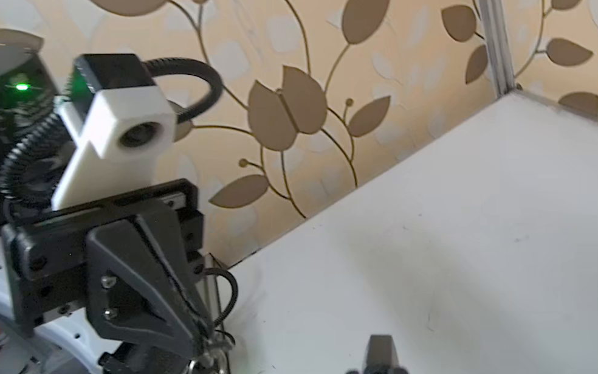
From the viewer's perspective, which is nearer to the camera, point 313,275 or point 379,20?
point 313,275

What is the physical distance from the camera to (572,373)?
1.272 ft

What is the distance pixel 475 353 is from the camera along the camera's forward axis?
457 millimetres

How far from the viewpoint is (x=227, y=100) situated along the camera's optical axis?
2.484 ft

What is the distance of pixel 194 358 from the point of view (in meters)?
0.23

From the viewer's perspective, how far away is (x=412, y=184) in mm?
740

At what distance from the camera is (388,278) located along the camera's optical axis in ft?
1.98

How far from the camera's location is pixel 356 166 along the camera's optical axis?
87.8cm

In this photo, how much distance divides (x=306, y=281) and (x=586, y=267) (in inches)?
16.12

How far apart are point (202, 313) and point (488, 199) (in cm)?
53.0

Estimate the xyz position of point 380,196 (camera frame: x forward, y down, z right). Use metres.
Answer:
(0.761, 0.016, 0.159)

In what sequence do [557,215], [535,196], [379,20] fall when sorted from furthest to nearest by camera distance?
[379,20] > [535,196] > [557,215]

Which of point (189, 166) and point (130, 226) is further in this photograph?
point (189, 166)

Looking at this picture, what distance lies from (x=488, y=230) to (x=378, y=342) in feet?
1.73

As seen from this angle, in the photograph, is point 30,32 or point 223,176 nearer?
point 30,32

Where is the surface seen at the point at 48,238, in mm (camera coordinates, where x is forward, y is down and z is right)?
(235, 23, -122)

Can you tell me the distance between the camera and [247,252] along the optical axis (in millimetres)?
888

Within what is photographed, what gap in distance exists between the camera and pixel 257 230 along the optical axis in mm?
875

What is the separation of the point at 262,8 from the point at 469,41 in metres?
0.45

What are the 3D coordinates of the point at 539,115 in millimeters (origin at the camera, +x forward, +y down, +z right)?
(723, -130, 472)

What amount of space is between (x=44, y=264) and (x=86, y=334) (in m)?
0.29

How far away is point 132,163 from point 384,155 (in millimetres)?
692

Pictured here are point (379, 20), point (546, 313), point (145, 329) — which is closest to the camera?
point (145, 329)
